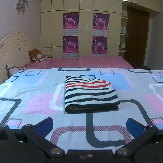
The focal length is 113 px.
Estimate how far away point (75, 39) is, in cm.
260.1
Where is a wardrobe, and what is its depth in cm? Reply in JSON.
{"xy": [81, 27], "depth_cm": 245.1}
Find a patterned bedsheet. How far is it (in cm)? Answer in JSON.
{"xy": [35, 86], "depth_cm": 56.2}
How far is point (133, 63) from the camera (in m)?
3.544
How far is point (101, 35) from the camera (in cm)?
263.5
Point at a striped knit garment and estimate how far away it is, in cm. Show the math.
Pixel: (90, 93)
Endpoints: (64, 95), (116, 92)
Apparent size = sqrt((116 - 64)^2 + (95 - 92)^2) = 52 px
Physical size ≈ 20.8 cm
Depth = focal length * physical size / apparent size = 113 * 20.8 / 52 = 45.2 cm
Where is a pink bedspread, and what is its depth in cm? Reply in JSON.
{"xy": [93, 62], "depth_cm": 188.6}
